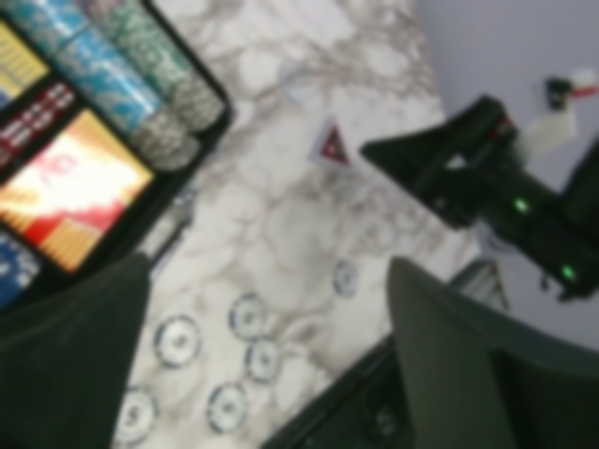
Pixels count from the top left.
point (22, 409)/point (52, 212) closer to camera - Point (22, 409).
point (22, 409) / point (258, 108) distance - 42.1 cm.
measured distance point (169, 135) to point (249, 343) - 20.0 cm.
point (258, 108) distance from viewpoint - 47.2 cm.
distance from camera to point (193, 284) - 39.4 cm.
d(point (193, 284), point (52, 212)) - 13.5 cm.
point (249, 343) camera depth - 42.9 cm.
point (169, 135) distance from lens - 33.9 cm.
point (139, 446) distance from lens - 34.4 cm.
